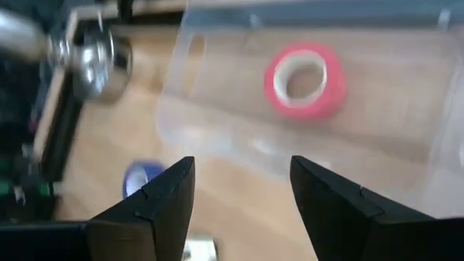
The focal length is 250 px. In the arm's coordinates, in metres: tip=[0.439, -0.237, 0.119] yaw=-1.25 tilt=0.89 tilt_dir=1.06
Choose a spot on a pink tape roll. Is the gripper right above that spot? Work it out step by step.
Pink tape roll: at (304, 80)
Spot straight below the gripper: (330, 175)
Error right in the picture ≈ -0.008 m
Error up in the picture ≈ 0.077 m
Picture right, in the arm's axes = (cos(yaw), sin(yaw)) = (cos(-1.25), sin(-1.25)) = (0.315, -0.949)
Picture up, in the arm's axes = (-sin(yaw), cos(yaw)) = (0.949, 0.315)
Move = error right × picture right + error up × picture up = -0.008 × (0.315, -0.949) + 0.077 × (0.949, 0.315) = (0.071, 0.032) m
Target = tip + move = (0.439, -0.237) + (0.071, 0.032) = (0.510, -0.205) m
Distance to move = √(0.071² + 0.032²) = 0.078 m
Lined up (within 0.02 m)? 0.078 ≥ 0.02, so no
